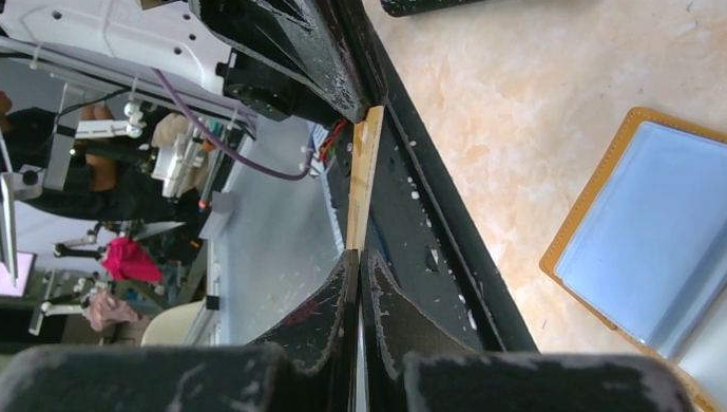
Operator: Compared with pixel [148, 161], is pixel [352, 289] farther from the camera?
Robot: no
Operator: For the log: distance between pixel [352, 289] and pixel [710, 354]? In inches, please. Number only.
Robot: 6
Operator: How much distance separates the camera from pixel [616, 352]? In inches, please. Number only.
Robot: 9
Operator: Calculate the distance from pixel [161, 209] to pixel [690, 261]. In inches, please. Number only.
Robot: 64
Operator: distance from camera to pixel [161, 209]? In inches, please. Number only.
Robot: 62
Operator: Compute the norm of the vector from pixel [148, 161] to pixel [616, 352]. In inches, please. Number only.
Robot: 58
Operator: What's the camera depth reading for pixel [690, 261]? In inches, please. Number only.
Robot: 8
